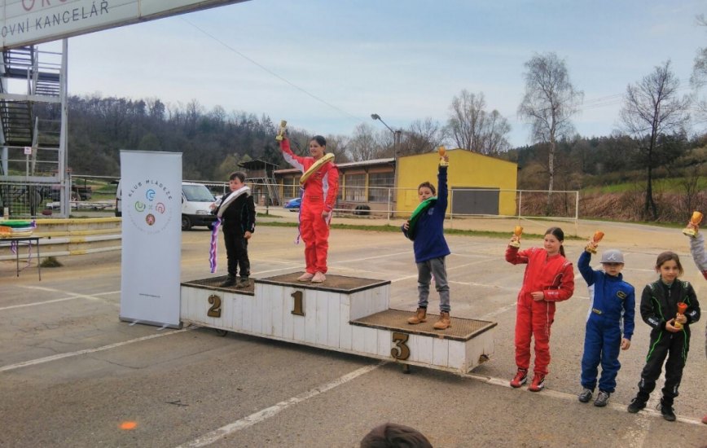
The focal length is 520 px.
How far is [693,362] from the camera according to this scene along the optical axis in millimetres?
5992

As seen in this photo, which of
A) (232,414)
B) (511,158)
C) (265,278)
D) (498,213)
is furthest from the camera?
(511,158)

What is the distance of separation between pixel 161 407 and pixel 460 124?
78915 mm

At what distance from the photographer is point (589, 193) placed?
57.7 metres

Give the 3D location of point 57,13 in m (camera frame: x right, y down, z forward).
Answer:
(-4.40, -3.13, 7.68)

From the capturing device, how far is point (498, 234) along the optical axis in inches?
1025

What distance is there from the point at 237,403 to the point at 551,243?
10.5 ft

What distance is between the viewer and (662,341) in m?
4.36

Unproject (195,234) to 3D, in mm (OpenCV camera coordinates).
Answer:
(-6714, 434, 22000)

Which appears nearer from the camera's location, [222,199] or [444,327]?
[444,327]

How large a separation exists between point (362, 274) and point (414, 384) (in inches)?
294

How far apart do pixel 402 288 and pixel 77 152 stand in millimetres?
73535

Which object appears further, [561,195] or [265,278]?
[561,195]

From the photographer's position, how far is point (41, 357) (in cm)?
573

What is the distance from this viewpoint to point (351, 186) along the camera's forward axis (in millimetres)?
41094

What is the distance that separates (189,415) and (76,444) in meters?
0.82

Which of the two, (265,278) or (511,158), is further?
(511,158)

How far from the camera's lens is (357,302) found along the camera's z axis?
5938mm

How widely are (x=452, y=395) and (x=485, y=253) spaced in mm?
13424

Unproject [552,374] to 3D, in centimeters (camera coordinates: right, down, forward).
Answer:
(211, 159, 547)

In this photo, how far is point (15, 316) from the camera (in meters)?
7.63

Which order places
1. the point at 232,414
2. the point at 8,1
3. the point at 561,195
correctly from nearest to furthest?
the point at 232,414 < the point at 8,1 < the point at 561,195

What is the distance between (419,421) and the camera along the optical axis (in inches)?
164
